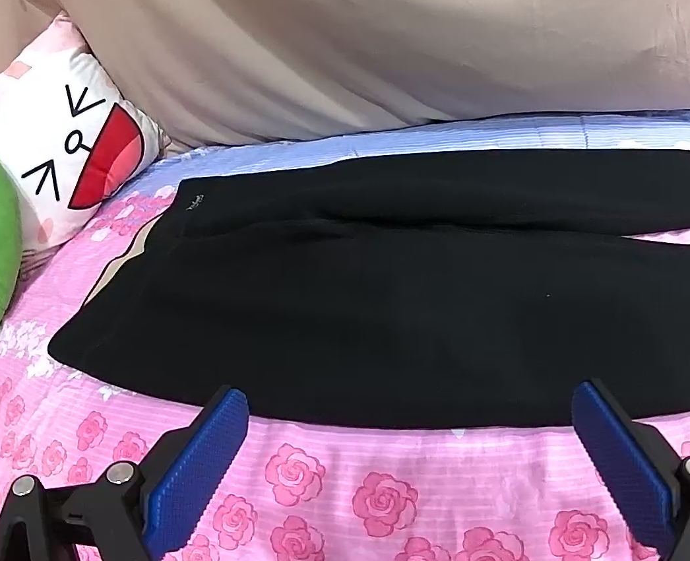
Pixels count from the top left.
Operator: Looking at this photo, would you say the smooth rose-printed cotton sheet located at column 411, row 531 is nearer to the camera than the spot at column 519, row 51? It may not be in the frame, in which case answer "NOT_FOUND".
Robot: Yes
